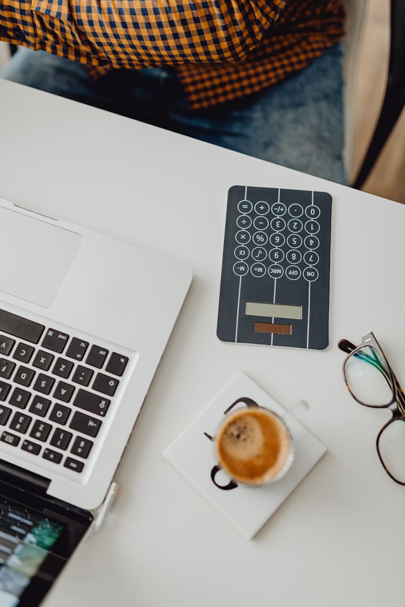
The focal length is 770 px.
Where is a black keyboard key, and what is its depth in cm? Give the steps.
Pixel: (92, 402)
Opposite edges: (75, 397), (107, 408)
Span in pixels = √((107 - 75)² + (408 - 397)²) = 34 px
Actual span ≈ 2.9 cm
Distance from the camera = focal length × actual span / span in pixels = 770 × 2.9 / 34 = 65.7 cm
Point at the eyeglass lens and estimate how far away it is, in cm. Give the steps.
Pixel: (369, 377)
Opposite edges: (357, 350), (380, 406)
Span in pixels = √((380 - 357)² + (406 - 350)²) = 61 px
Actual span ≈ 5.5 cm
Distance from the camera = focal length × actual span / span in pixels = 770 × 5.5 / 61 = 69.4 cm
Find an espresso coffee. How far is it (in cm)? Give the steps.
Pixel: (252, 445)
Opposite edges: (249, 407), (256, 484)
Span in pixels = √((256 - 249)² + (484 - 407)²) = 77 px
Actual span ≈ 6.4 cm
Distance from the camera = focal length × actual span / span in pixels = 770 × 6.4 / 77 = 64.0 cm
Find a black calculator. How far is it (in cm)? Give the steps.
Pixel: (276, 268)
Opposite edges: (274, 345), (277, 188)
Span in pixels = √((277 - 274)² + (345 - 188)²) = 157 px
Actual span ≈ 14.7 cm
Distance from the camera = focal length × actual span / span in pixels = 770 × 14.7 / 157 = 72.1 cm
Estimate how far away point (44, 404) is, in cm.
66.2
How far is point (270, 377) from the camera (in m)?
0.70
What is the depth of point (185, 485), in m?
0.67
